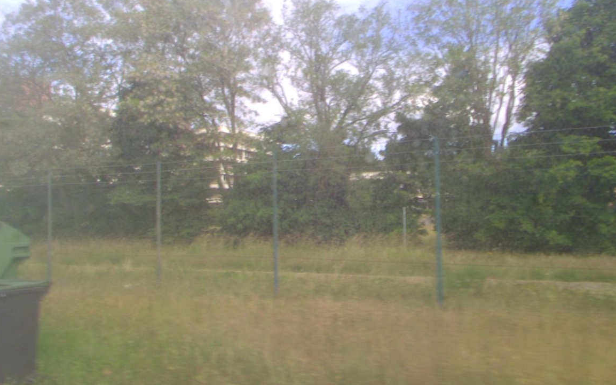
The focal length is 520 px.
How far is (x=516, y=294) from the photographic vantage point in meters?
8.81

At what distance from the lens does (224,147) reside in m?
25.7

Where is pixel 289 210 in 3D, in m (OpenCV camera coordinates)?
(-0.77, 0.74, 21.98)

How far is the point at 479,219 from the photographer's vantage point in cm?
1942

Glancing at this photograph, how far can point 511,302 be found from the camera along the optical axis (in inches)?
306

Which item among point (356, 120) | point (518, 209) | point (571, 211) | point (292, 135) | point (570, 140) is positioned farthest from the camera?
point (356, 120)

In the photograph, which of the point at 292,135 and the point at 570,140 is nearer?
the point at 570,140

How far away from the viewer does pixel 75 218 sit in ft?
90.9

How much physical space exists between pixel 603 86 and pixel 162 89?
17431mm

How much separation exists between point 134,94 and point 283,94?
655 centimetres

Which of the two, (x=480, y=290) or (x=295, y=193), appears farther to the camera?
(x=295, y=193)

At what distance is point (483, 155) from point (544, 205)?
3238 millimetres

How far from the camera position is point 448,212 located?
19.4 metres

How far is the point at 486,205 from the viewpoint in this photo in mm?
20063

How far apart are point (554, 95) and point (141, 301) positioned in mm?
14159

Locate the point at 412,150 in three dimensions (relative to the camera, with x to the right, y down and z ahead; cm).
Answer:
(467, -179, 2323)

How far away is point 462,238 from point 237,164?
10.2 metres

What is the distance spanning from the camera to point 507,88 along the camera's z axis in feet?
62.9

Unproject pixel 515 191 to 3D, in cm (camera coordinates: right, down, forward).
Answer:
(797, -3, 1987)

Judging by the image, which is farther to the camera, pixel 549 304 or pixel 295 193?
pixel 295 193

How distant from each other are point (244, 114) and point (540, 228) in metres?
14.1

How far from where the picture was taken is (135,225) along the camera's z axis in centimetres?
2814

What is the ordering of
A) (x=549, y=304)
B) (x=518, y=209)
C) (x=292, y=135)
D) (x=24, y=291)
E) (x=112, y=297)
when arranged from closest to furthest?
1. (x=24, y=291)
2. (x=549, y=304)
3. (x=112, y=297)
4. (x=518, y=209)
5. (x=292, y=135)
